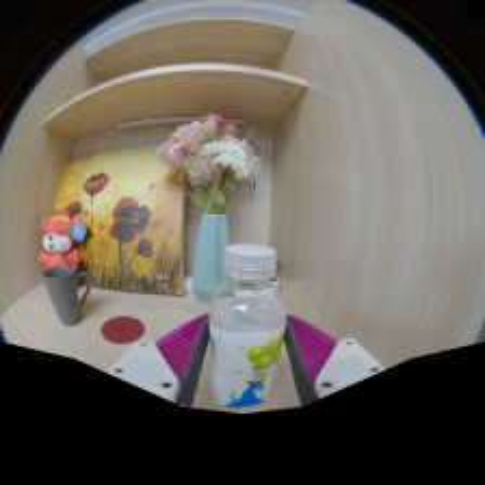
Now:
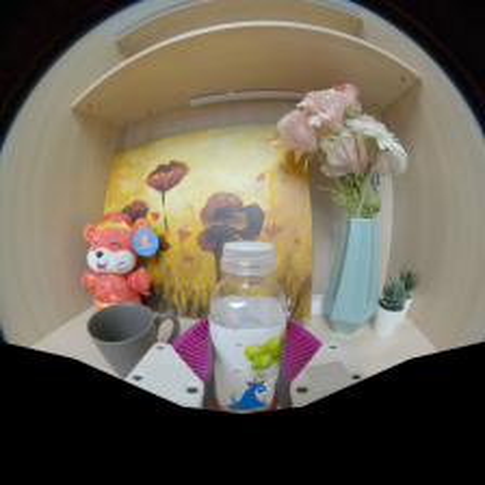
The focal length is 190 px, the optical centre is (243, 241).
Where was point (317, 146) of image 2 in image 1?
[182, 163]
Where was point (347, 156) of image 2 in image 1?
[201, 170]
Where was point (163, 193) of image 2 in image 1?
[92, 197]
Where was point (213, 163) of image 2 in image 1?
[124, 175]
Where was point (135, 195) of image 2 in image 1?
[75, 197]
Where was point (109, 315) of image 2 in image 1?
[54, 271]
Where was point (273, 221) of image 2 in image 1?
[156, 218]
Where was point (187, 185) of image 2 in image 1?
[106, 191]
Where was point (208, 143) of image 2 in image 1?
[124, 160]
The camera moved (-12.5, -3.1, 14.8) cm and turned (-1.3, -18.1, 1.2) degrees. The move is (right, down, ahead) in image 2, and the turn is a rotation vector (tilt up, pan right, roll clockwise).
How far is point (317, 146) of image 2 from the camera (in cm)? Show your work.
In image 1: (182, 163)
Lens distortion: too large to triangulate
Estimated depth: about 24.8 cm
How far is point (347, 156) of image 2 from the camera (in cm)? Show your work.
In image 1: (201, 170)
Lens distortion: too large to triangulate
Estimated depth: about 22.8 cm
